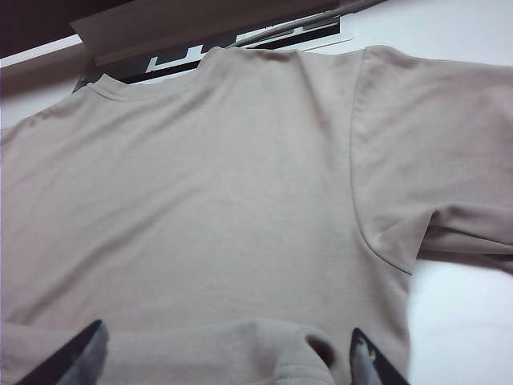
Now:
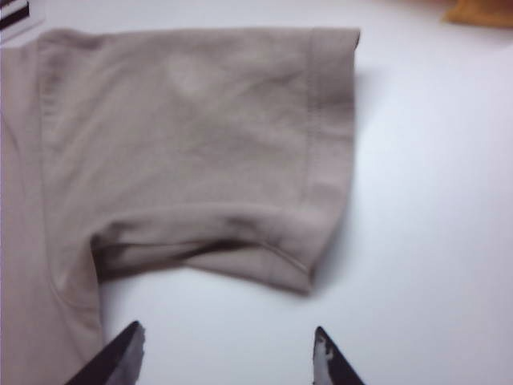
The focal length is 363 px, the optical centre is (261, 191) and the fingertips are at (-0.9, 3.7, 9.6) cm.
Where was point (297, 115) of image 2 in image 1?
out of view
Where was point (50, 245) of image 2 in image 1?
[360, 211]
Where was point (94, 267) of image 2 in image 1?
[422, 239]
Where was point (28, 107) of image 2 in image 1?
[342, 101]
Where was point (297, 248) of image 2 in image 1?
out of view
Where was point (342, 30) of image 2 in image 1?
out of view
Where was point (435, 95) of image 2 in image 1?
out of view
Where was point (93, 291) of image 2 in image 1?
[413, 259]
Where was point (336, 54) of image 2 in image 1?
out of view
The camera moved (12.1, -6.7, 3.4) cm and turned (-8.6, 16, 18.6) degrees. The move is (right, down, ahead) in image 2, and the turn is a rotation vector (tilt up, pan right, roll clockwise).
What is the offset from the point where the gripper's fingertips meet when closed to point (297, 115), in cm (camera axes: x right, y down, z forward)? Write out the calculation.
Same point in image 1: out of view, so can't triangulate
Depth by eye ≈ 21.3 cm
Right of the camera = (x − centre x) × depth ÷ focal length = (297 − 261) × 21.3 ÷ 363 = 2.1 cm
Down from the camera = (y − centre y) × depth ÷ focal length = (115 − 191) × 21.3 ÷ 363 = -4.5 cm
From the fingertips = (right, down, depth) − fingertips = (2.1, -4.5, 21.3) − (-0.9, 3.7, 9.6) = (3.0, -8.2, 11.7) cm
Between the fingers? no
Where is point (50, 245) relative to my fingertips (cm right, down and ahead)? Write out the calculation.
Same point in image 1: (360, 211)
Lens distortion: small
With the camera's turn undone = (360, 211) rotated by (8.6, -16, -18.6) degrees = (251, 142)
Parallax in x = 251 − 50 = 201 px
Pixels from centre = 251 − 261 = -10 px
Depth = (focal length × move right − pixels from centre × move ahead) ÷ parallax = (363 × 12.1 − (-10) × 3.4) ÷ 201 = (4392.3 − (-34)) ÷ 201 = 4426.3 ÷ 201 = 22.0 cm
Right of the camera ≈ -12.6 cm
Down from the camera ≈ 3.3 cm
From the fingertips = (right, down, depth) − fingertips = (-12.6, 3.3, 22.0) − (-0.9, 3.7, 9.6) = (-11.7, -0.4, 12.4) cm
Between the fingers? no
